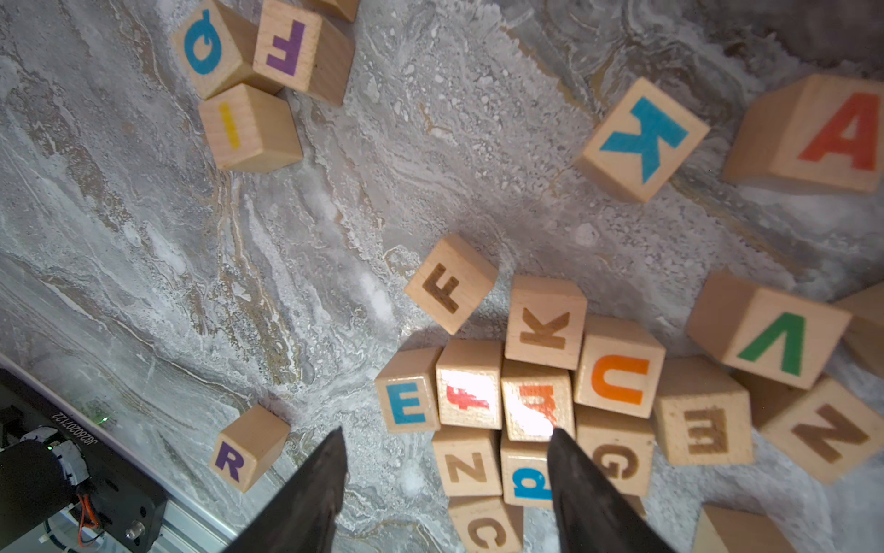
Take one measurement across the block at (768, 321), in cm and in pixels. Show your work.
Real span ≈ 2.9 cm
Endpoints: (752, 372), (778, 291)
Span in the image = √((778 - 752)² + (372 - 291)²) = 85 px
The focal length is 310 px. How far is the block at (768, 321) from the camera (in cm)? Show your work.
Distance from the camera = focal length · real span / span in the image = 310 · 2.9 / 85 = 10.6 cm
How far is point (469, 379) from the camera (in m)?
0.14
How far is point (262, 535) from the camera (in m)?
0.06
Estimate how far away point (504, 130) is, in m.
0.15
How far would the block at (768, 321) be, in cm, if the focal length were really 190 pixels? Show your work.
Distance from the camera = focal length · real span / span in the image = 190 · 2.9 / 85 = 6.5 cm
